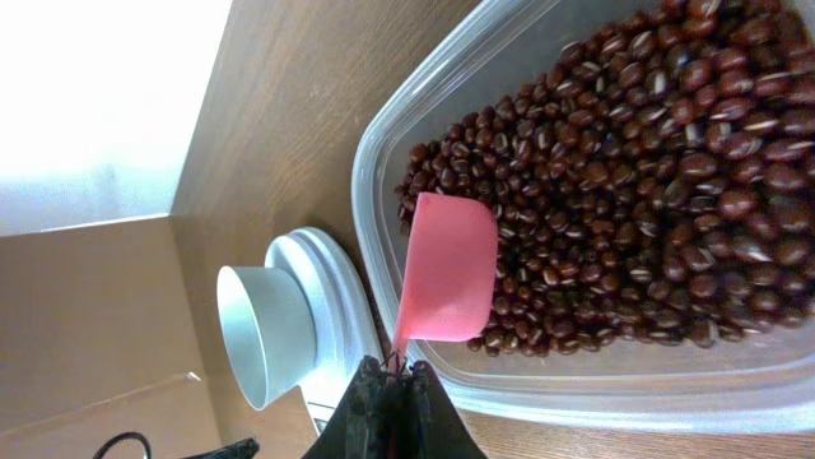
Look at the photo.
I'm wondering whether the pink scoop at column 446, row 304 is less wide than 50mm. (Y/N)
Y

